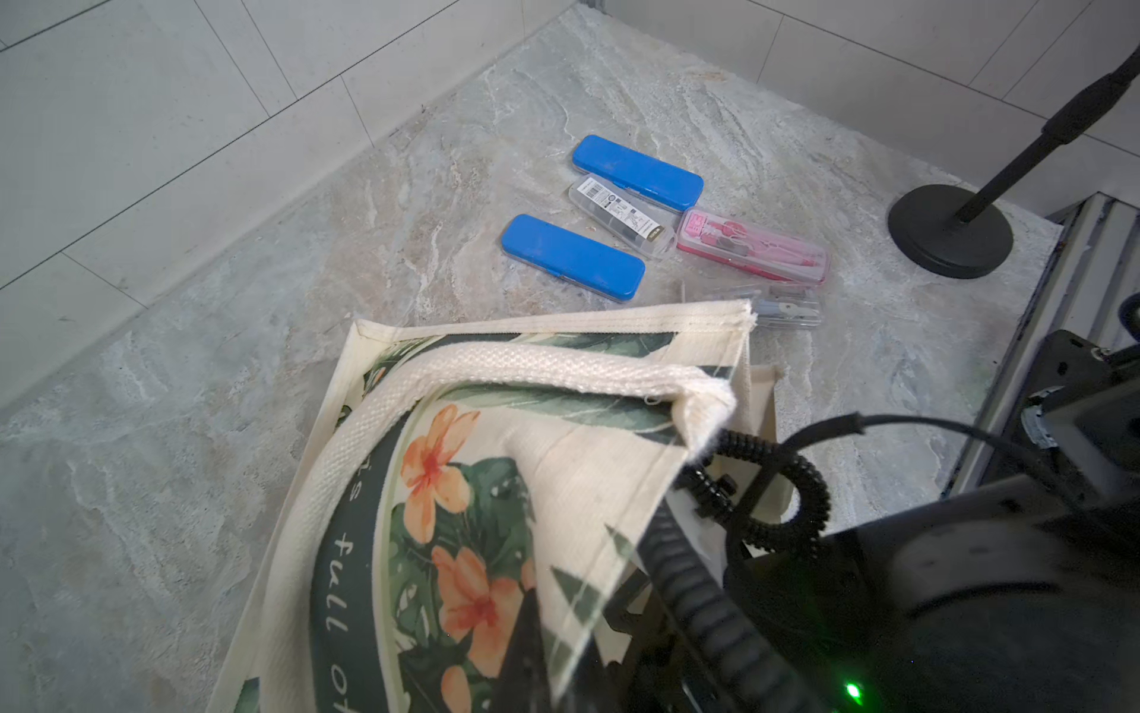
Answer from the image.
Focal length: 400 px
To make the centring error on the pink case @ (766, 254) worse, should the camera be rotated right or left?
Left
If arms enter from the left and right edges of the photo and the nearer arm always does the grasp, should the right arm take the pink case @ (766, 254)?
Yes
